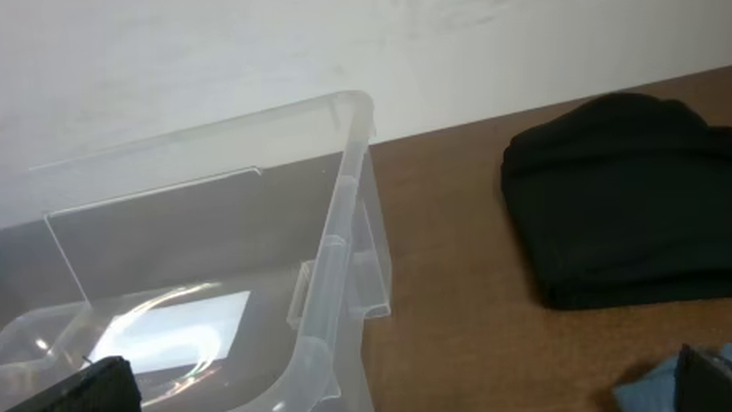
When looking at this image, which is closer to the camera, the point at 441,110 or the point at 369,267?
the point at 369,267

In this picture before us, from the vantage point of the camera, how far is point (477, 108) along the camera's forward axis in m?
0.60

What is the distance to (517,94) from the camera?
59.1 centimetres

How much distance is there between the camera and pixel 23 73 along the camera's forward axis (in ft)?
2.01

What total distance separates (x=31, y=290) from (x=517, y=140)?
45.9cm

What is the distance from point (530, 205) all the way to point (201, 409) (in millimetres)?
276

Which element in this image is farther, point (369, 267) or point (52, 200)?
point (52, 200)

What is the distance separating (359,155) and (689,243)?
21.6 centimetres

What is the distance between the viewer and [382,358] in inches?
13.26

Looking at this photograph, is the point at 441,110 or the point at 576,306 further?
the point at 441,110

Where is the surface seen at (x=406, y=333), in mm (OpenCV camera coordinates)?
(27, 85, 349)

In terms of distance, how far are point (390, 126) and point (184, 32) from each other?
25.4 centimetres

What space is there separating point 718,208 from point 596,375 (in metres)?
0.15

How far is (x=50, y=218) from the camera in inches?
17.13

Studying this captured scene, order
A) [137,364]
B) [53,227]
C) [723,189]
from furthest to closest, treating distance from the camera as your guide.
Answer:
[53,227]
[137,364]
[723,189]

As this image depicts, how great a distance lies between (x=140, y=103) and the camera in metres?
0.62

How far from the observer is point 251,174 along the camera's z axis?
0.40 meters

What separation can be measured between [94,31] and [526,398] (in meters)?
0.58

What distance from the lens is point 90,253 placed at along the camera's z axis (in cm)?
45.0

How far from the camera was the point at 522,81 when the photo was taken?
0.58 m

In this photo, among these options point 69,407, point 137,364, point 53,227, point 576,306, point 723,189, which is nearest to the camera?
point 69,407

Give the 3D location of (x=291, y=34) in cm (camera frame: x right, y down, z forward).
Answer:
(-8.1, -18.9, 57.5)

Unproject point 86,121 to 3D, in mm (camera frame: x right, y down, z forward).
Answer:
(-339, -103, 640)
